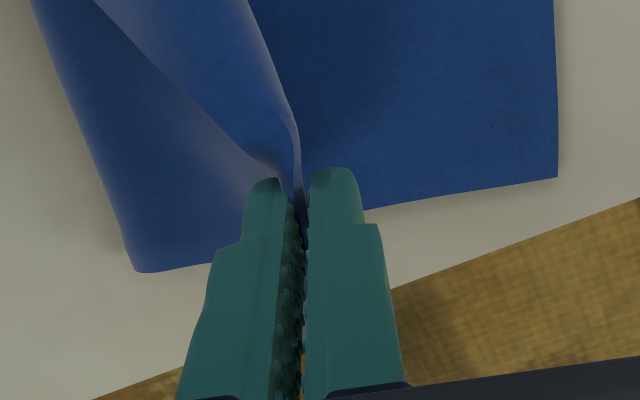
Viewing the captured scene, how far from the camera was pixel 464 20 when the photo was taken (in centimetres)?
21.2

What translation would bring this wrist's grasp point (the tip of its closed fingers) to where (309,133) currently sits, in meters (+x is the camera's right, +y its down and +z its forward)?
(-0.001, -0.027, 0.080)

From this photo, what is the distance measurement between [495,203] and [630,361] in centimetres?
19.4

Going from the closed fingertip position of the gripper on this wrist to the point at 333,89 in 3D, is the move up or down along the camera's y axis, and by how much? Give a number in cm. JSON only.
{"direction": "up", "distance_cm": 4.3}

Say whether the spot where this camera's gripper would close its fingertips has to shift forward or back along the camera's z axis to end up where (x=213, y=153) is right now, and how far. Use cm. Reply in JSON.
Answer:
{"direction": "forward", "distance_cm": 5.2}

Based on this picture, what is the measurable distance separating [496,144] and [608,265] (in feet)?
3.503

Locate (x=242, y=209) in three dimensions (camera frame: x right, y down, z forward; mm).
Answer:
(-27, 3, 212)

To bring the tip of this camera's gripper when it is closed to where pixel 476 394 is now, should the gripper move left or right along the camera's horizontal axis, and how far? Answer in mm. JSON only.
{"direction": "right", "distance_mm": 19}

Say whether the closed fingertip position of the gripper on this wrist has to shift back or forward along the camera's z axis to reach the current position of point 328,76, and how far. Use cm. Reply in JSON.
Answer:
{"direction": "forward", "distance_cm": 6.9}

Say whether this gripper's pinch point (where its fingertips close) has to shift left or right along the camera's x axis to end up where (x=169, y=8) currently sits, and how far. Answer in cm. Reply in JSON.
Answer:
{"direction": "left", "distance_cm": 3.1}

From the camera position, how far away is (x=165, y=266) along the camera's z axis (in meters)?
0.236

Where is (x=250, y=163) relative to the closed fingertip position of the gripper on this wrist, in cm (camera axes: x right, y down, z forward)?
(-1.9, -1.3, 3.6)

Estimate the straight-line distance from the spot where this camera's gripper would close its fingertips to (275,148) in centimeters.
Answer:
2.4

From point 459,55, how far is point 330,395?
16.5 centimetres

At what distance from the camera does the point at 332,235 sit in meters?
0.118

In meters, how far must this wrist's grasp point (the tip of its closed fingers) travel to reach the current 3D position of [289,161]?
0.021

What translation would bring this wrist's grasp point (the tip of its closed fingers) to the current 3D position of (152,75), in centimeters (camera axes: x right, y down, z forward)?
(-5.2, -4.3, 4.7)

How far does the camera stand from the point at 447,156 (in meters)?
0.236

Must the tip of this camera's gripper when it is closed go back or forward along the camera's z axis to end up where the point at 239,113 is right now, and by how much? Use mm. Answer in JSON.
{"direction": "back", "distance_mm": 19}

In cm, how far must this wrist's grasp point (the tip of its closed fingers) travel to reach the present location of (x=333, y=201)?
2.3
